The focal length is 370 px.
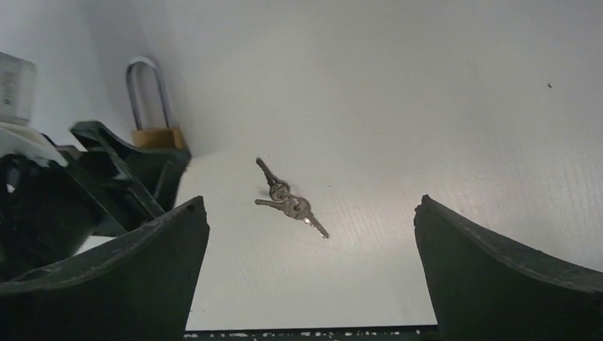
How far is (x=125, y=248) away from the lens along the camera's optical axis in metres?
0.092

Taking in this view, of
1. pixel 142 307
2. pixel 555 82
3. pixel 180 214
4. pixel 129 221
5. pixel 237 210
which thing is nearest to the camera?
pixel 142 307

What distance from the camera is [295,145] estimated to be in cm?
30.7

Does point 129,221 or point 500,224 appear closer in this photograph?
point 500,224

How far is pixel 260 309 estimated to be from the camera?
389 millimetres

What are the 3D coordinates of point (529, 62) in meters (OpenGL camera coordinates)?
(0.140, 0.066, -0.216)

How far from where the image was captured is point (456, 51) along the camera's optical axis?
0.760 ft

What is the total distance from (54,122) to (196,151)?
21.4 centimetres

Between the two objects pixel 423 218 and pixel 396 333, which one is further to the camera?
pixel 396 333

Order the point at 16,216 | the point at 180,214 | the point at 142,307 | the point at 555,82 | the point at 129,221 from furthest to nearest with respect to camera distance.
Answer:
the point at 129,221
the point at 16,216
the point at 555,82
the point at 180,214
the point at 142,307

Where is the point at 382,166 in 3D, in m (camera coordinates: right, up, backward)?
(0.063, 0.003, -0.280)

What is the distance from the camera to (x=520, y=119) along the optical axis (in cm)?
22.8

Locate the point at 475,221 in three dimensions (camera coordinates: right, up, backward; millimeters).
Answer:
(128, -37, -262)

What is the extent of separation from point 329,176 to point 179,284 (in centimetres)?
19.8

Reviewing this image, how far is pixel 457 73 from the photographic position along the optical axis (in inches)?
9.28

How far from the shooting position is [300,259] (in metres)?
0.344

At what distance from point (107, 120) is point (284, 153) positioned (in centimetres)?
21.6

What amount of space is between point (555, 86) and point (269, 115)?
8.08 inches

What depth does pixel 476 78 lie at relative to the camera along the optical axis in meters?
0.232

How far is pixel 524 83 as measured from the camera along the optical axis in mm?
221

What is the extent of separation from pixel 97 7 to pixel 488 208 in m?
0.393

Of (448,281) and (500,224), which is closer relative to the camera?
(448,281)

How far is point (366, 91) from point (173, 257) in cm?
19.6
